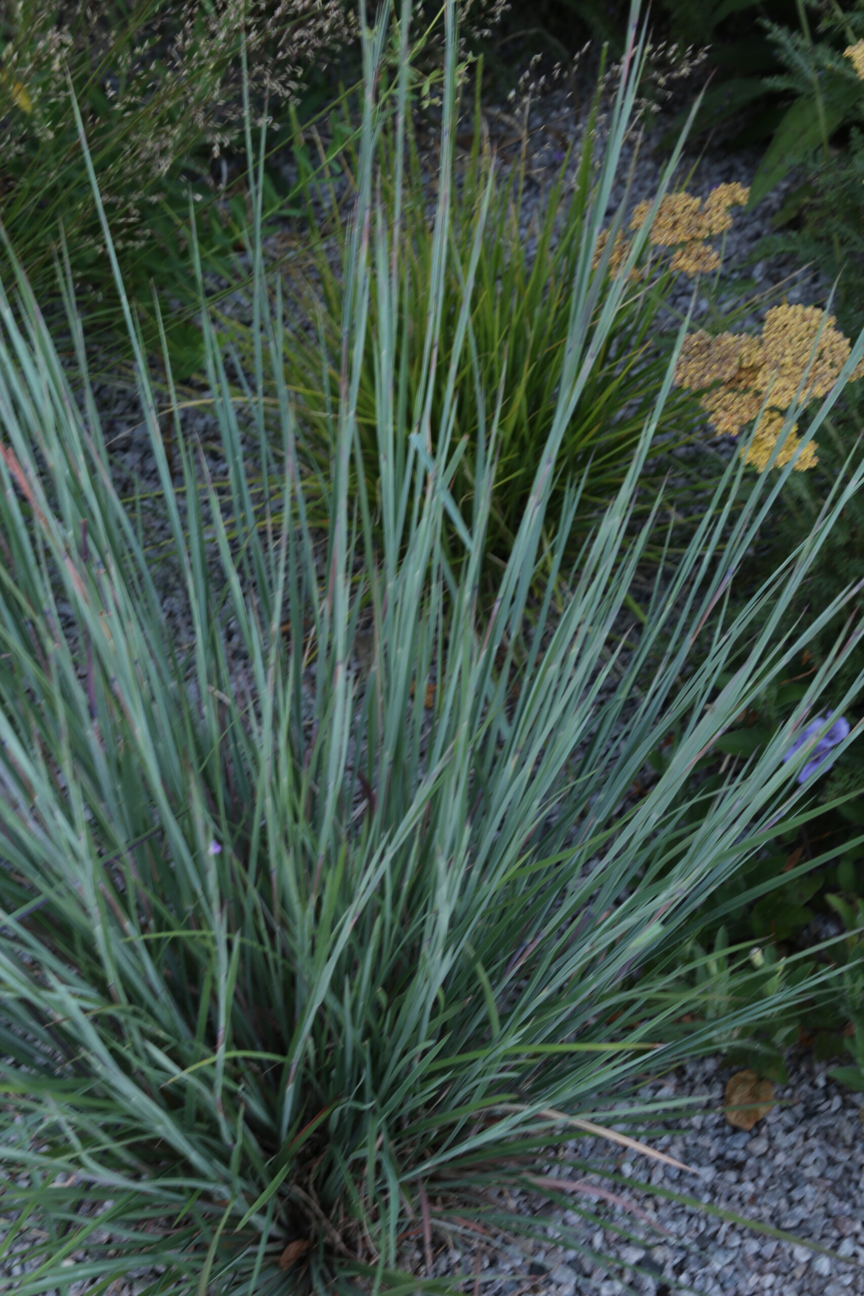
What is the distance between the camera and the ornamental grass clump @ x=494, y=334, in millimetres? -> It's about 1167 millimetres away.
What is the distance between the camera and the point at x=37, y=1029, in millimetres? -> It's about 866 millimetres away.
What is the distance between the camera and the yellow flower cluster @ x=679, y=230, in millimetres? -> It's about 1080 millimetres away.
What is the distance between the camera and the point at x=515, y=481, in millimetres? -> It's about 1195 millimetres away.
What is the distance between the camera and the point at x=741, y=1050, in millimetres? -> It's about 1006 millimetres away.
What is the distance between the camera and the point at x=860, y=524, in millimetres? -> It's about 1037 millimetres away.
Distance of the yellow flower cluster @ x=679, y=230 relative to the ornamental grass clump @ x=494, y=334, in millimetres? -> About 159 millimetres apart.
Roughly how far is the point at x=515, y=481 from the point at x=860, y=524 in the actual scene, in millimetres? -> It's about 271 millimetres.
